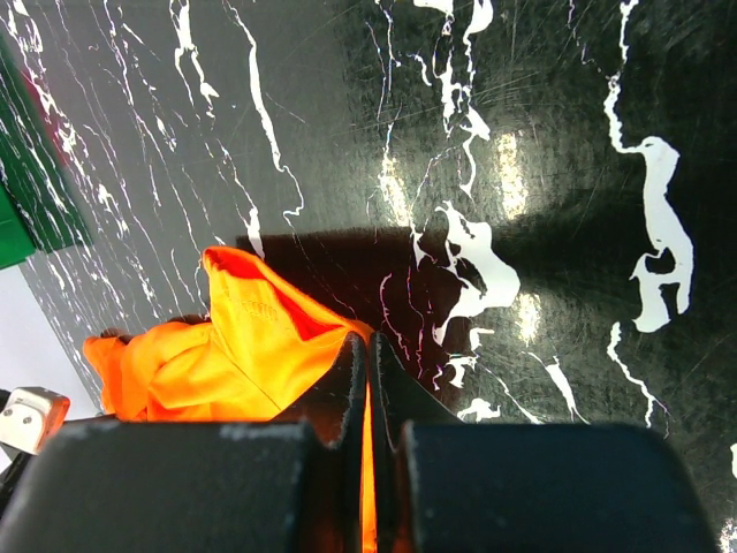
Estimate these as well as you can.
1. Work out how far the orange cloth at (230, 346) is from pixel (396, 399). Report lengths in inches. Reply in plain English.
It's about 7.2 in.
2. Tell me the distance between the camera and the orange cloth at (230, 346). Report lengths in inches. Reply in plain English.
Estimated at 9.8 in.
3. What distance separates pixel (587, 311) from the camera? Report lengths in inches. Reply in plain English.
Depth: 5.2 in.
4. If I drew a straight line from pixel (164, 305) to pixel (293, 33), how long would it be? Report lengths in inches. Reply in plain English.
They're about 10.6 in apart.
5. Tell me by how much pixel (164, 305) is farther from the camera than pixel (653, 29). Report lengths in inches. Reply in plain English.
Close to 10.5 in.
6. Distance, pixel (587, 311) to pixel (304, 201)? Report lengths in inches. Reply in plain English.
approx 4.7 in
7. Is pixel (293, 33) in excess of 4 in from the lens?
Yes.
